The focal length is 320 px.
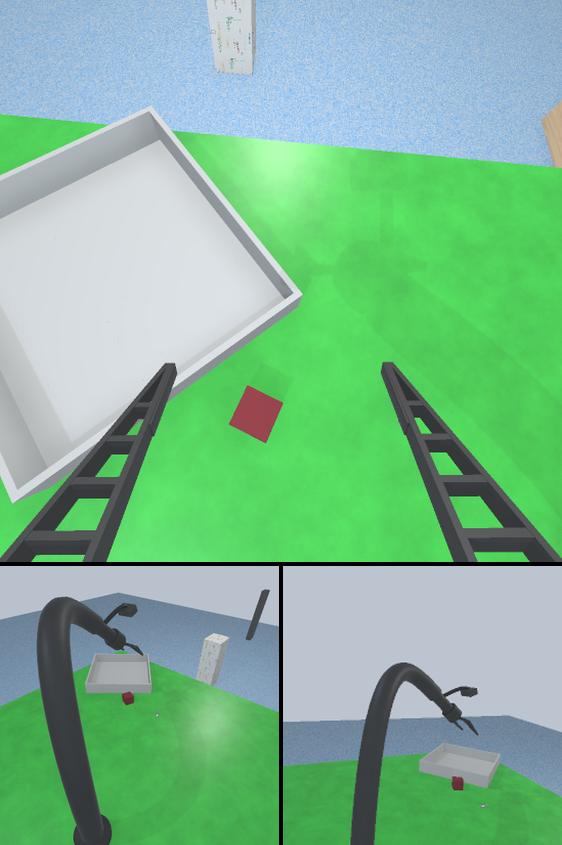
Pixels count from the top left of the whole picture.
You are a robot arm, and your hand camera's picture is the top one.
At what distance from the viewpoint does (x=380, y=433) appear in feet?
1.108

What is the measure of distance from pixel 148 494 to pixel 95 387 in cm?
11.7

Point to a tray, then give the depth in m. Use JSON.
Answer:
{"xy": [112, 291], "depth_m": 0.368}

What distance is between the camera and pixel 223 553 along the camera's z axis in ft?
0.964

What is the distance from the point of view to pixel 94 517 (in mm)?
297

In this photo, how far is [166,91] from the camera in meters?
1.573

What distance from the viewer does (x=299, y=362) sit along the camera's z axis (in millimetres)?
358

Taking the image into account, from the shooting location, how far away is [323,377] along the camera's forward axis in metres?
0.354

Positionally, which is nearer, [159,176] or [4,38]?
[159,176]

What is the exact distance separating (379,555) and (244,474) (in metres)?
0.145

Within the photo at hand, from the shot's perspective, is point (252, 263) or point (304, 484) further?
point (252, 263)

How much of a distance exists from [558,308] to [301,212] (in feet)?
1.113

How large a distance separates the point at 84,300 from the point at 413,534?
1.363 ft

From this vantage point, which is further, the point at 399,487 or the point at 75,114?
the point at 75,114

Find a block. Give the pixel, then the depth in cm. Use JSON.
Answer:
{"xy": [256, 413], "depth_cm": 30.1}

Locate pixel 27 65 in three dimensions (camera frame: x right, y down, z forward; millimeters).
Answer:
(-1228, -1049, 1574)

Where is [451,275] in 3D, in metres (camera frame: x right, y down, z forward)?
(0.212, -0.007, 0.406)

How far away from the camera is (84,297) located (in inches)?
14.30

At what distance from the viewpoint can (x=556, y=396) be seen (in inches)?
14.30
